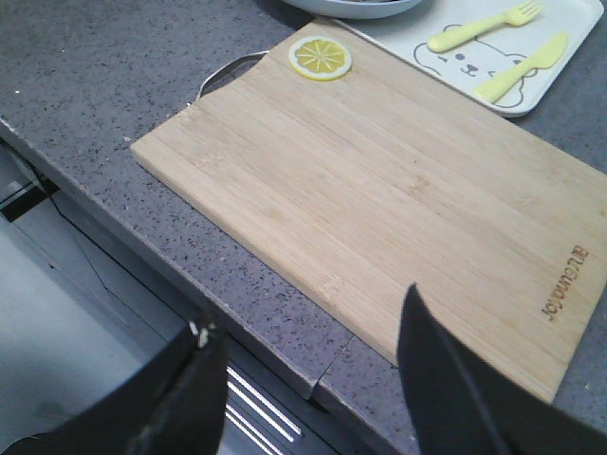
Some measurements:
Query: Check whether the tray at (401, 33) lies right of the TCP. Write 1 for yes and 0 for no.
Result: 1
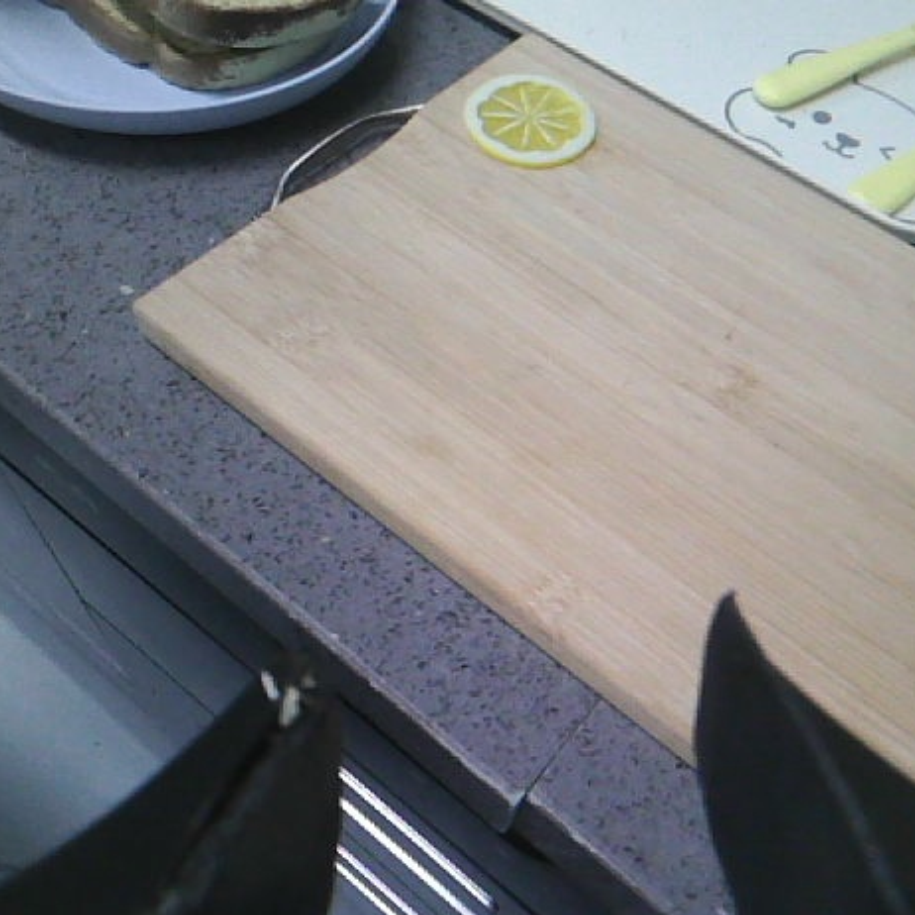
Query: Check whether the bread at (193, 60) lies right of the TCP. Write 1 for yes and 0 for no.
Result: 0
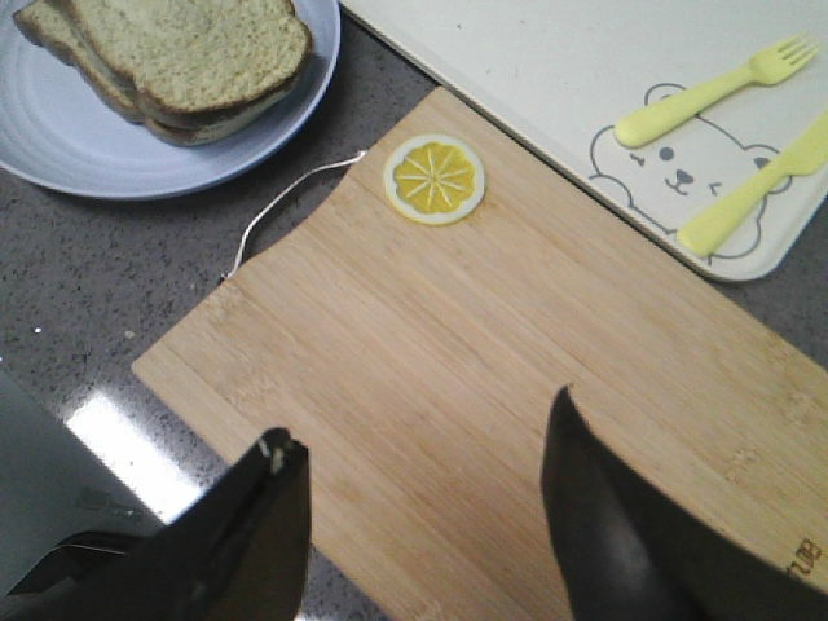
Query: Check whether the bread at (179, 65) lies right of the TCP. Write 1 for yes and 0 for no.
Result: 0
